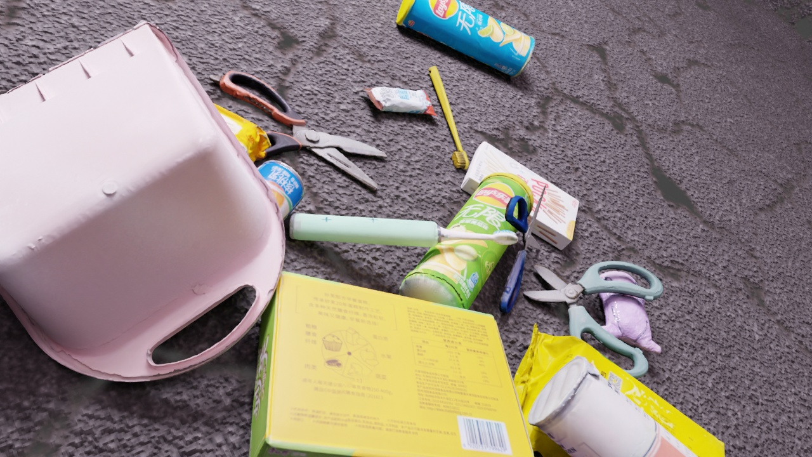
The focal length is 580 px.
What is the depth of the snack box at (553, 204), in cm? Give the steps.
Edge pixels: (469, 164), (574, 229)
True size across the line of sight ≈ 16.2 cm
Size in pixels = sqrt((574 - 469)^2 + (229 - 164)^2) = 123 px
Distance from the camera = focal length * true size / size in pixels = 580 * 16.2 / 123 = 76.4 cm
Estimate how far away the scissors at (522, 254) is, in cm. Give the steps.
Edge pixels: (546, 185), (502, 313)
True size across the line of sight ≈ 15.2 cm
Size in pixels = sqrt((546 - 502)^2 + (313 - 185)^2) = 135 px
Distance from the camera = focal length * true size / size in pixels = 580 * 15.2 / 135 = 65.3 cm
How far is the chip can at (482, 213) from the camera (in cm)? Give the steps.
Edge pixels: (522, 179), (425, 300)
True size across the line of sight ≈ 16.8 cm
Size in pixels = sqrt((522 - 425)^2 + (300 - 179)^2) = 155 px
Distance from the camera = focal length * true size / size in pixels = 580 * 16.8 / 155 = 62.9 cm
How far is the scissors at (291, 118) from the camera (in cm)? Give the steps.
Edge pixels: (211, 80), (360, 168)
True size across the line of sight ≈ 19.5 cm
Size in pixels = sqrt((360 - 211)^2 + (168 - 80)^2) = 173 px
Distance from the camera = focal length * true size / size in pixels = 580 * 19.5 / 173 = 65.4 cm
